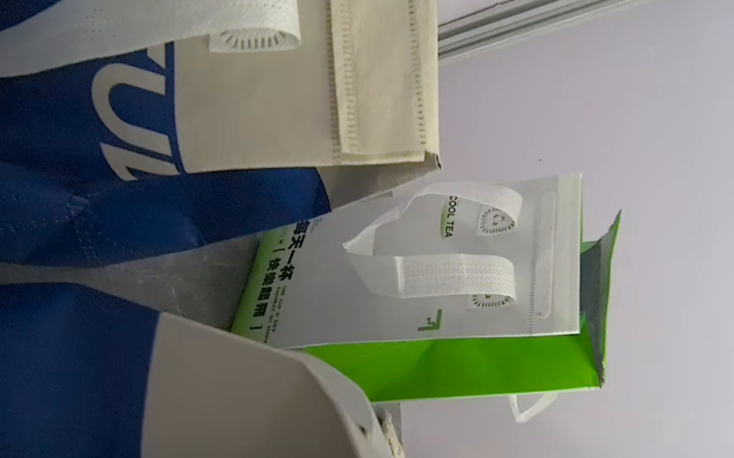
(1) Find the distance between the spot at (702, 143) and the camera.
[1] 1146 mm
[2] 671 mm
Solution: [2] 671 mm
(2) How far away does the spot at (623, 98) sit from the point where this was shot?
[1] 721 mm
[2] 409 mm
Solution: [1] 721 mm
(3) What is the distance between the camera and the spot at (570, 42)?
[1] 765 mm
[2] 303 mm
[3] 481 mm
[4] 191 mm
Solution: [1] 765 mm
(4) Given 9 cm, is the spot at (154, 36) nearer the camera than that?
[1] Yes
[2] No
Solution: [2] No
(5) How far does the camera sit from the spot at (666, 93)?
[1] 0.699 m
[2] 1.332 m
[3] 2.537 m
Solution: [1] 0.699 m
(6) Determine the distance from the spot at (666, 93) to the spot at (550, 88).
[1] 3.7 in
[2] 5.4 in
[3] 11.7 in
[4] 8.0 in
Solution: [2] 5.4 in
